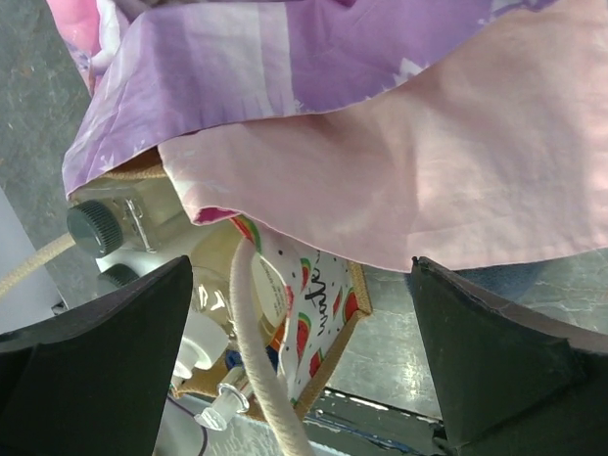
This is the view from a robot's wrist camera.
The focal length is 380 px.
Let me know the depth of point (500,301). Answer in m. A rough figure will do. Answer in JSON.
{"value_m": 0.10}

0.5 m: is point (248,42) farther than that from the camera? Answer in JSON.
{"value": false}

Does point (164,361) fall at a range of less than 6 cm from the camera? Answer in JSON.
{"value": false}

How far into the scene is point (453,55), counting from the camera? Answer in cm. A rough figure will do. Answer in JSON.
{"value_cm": 25}

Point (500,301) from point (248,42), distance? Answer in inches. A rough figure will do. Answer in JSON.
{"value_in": 9}

